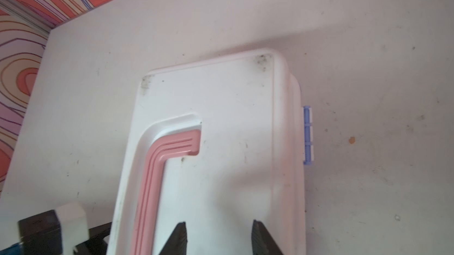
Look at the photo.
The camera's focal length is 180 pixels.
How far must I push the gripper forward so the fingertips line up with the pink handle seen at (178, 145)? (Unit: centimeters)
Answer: Measured along the approach axis, the fingertips are short of the pink handle seen at (178, 145) by 6.2 cm.
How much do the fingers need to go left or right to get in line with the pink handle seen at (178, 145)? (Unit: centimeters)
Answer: I need to move sideways to line up with the pink handle seen at (178, 145), and the move is 2.8 cm to the left.
